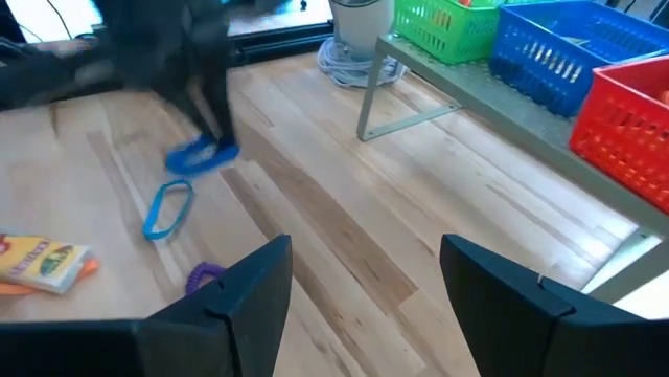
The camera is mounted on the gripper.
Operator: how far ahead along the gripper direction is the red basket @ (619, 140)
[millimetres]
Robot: approximately 123 mm
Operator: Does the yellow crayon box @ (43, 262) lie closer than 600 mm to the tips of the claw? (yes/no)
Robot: yes
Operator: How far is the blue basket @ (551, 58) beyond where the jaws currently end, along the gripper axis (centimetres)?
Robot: approximately 20.1 cm
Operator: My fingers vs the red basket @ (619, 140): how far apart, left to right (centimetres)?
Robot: right 17.3 cm
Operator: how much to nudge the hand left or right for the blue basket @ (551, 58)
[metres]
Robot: right 0.162 m
